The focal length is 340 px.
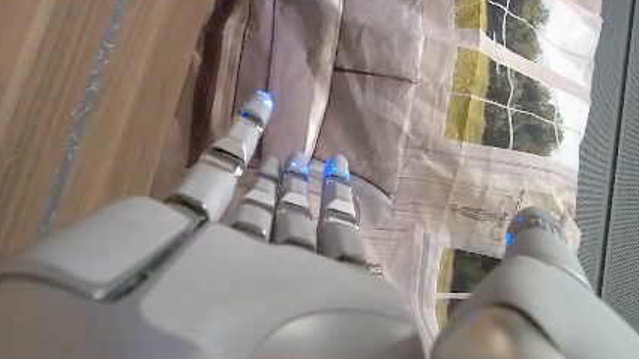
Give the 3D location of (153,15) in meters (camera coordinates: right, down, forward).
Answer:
(-0.177, -0.162, 0.360)

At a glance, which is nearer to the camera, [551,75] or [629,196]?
[551,75]

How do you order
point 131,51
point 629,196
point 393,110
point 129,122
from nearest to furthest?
point 131,51 < point 129,122 < point 393,110 < point 629,196

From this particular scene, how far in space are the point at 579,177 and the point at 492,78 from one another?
41.74 inches

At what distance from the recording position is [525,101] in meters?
0.609

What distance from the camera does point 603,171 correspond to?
129.2cm

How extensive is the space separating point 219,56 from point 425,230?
1.488 feet

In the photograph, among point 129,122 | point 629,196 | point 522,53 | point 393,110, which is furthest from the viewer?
point 629,196

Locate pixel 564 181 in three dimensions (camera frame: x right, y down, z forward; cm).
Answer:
(46.5, 0.2, 61.9)

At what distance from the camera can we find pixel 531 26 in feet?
2.163

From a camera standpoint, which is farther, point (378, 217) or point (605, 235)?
point (605, 235)

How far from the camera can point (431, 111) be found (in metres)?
0.571

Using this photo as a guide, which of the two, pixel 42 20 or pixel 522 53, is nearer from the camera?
pixel 42 20

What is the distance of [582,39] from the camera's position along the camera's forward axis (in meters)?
0.728

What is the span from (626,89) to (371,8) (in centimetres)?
143.5

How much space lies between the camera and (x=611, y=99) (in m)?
1.374

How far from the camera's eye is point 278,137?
1.733ft

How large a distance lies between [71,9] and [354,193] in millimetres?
453

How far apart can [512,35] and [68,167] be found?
72.3cm

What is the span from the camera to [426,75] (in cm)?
56.7

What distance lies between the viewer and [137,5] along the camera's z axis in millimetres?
319

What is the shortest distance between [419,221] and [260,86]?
35.5cm

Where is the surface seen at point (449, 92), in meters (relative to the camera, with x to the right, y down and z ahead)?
(0.225, -0.140, 0.568)
